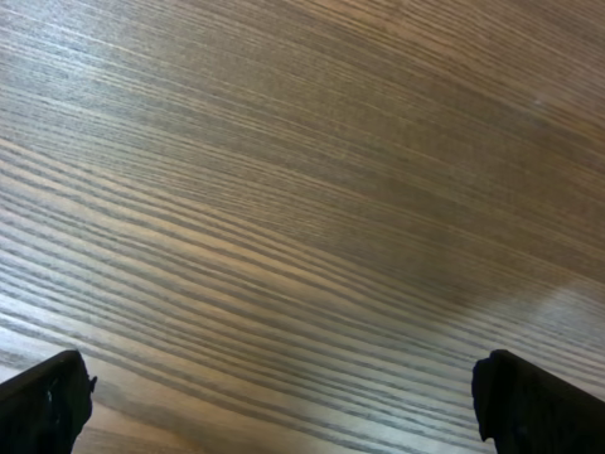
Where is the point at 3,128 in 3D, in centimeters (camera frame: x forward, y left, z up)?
(20.6, 15.6, 5.2)

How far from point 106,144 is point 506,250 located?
0.249m

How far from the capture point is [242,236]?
23.7 cm

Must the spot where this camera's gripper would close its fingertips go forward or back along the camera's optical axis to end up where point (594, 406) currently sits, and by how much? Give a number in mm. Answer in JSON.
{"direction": "back", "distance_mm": 27}

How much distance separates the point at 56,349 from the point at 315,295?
6.10 inches

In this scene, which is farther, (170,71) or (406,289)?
(406,289)

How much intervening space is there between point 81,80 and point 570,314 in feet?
1.103

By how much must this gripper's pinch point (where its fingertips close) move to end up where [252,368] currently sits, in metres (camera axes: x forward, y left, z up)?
(0.157, 0.027, -0.054)

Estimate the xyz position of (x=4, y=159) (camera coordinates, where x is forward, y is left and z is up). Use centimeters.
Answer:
(20.9, 15.8, 3.6)

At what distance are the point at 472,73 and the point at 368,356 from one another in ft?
0.601

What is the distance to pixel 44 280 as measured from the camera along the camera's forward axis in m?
0.223

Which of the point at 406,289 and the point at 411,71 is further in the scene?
the point at 406,289

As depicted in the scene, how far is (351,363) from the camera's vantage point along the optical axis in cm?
26.2

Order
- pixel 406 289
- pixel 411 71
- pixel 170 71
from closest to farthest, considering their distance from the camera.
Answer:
1. pixel 170 71
2. pixel 411 71
3. pixel 406 289

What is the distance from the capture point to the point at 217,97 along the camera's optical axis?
222mm

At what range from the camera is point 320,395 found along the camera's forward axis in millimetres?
263

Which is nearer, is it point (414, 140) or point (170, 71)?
point (170, 71)

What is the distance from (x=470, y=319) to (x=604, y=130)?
14.6 centimetres

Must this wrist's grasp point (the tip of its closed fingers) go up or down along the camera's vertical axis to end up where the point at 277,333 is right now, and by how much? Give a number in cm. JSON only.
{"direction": "down", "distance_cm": 3.1}

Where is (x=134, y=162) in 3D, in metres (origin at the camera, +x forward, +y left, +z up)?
(0.220, 0.092, 0.035)

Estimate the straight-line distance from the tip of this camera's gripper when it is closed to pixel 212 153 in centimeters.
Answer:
15.8

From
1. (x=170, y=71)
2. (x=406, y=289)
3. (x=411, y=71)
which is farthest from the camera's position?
(x=406, y=289)

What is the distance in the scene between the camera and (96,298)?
0.752ft

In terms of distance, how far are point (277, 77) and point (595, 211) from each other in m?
0.223

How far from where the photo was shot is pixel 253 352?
250 millimetres

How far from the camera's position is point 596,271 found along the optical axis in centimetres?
28.0

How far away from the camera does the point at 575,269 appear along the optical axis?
0.277m
